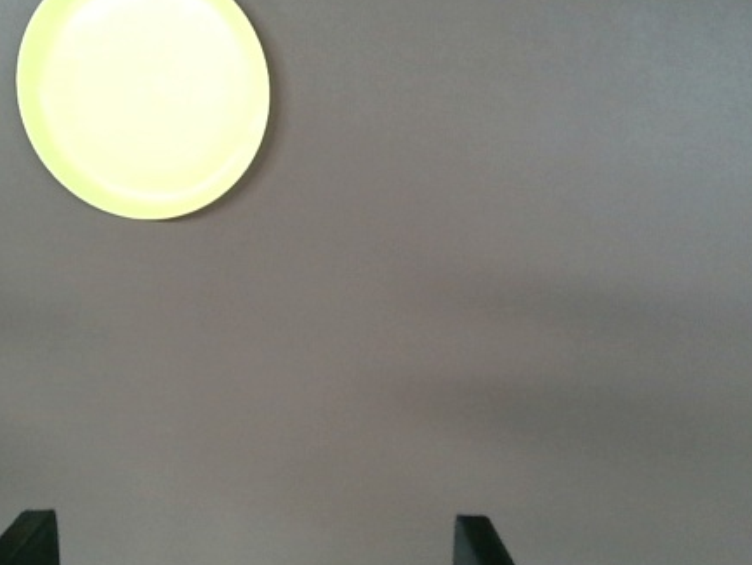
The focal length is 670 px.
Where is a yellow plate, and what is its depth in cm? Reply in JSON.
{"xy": [145, 89], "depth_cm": 50.1}
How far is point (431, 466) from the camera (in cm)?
57.2
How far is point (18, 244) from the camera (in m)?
0.54
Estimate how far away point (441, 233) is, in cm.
52.5
